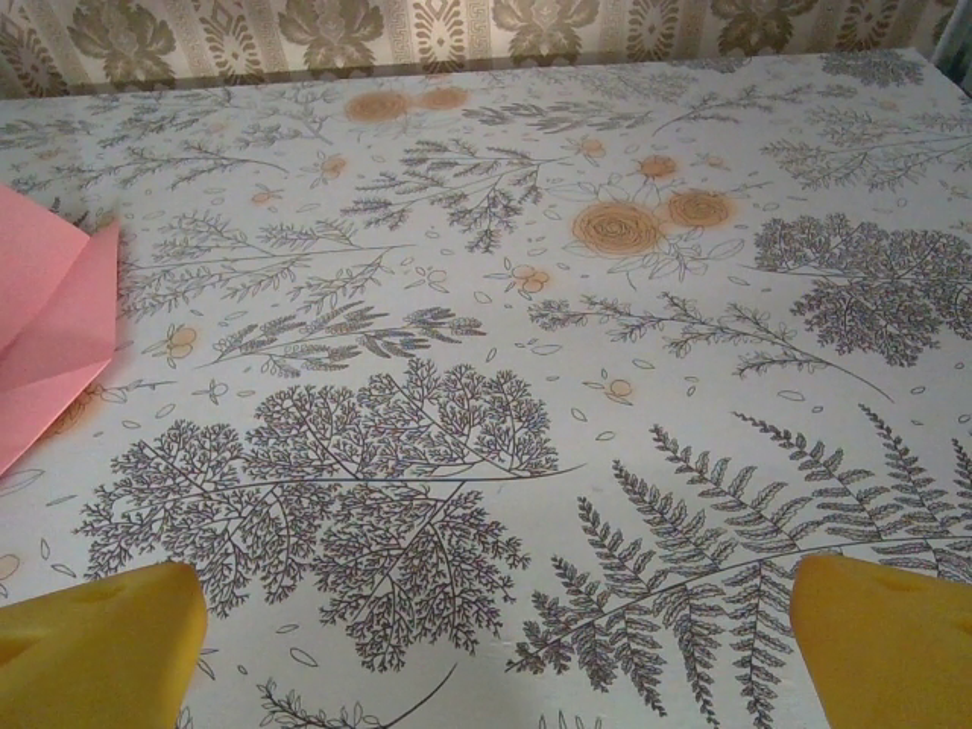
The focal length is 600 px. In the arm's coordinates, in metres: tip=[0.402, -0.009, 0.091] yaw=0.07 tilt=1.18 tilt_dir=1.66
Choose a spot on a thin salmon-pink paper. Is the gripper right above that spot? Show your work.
Thin salmon-pink paper: pixel (58, 272)
Spot straight below the gripper: (513, 706)
Offset right in the image ≈ -0.198 m
Offset up in the image ≈ 0.174 m
Image right, in the arm's axes = (cos(yaw), sin(yaw)) = (cos(0.07), sin(0.07)) = (0.998, 0.070)
Image up, in the arm's axes = (-sin(yaw), cos(yaw)) = (-0.070, 0.998)
Move = offset right · image right + offset up · image up = -0.198 · (0.998, 0.070) + 0.174 · (-0.070, 0.998) = (-0.210, 0.160) m
Target = tip + move = (0.402, -0.009) + (-0.210, 0.160) = (0.192, 0.151) m
Distance to move = √((-0.210)² + 0.160²) = 0.264 m
Lined up (within 0.02 m)? 0.264 ≥ 0.02, so no
